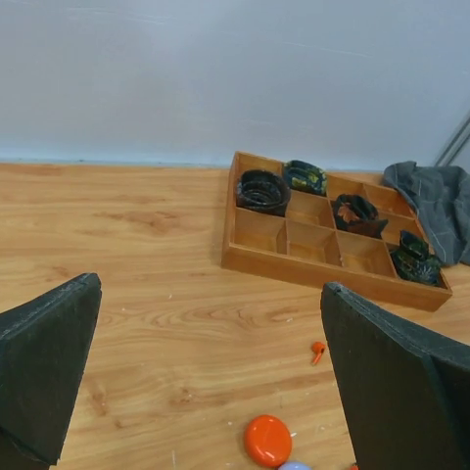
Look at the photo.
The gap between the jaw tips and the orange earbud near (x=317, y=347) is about 39.2 cm.
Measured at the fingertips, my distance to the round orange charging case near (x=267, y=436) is 30.6 cm.
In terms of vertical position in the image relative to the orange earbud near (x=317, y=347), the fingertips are further up.
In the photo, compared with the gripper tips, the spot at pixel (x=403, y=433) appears lower.
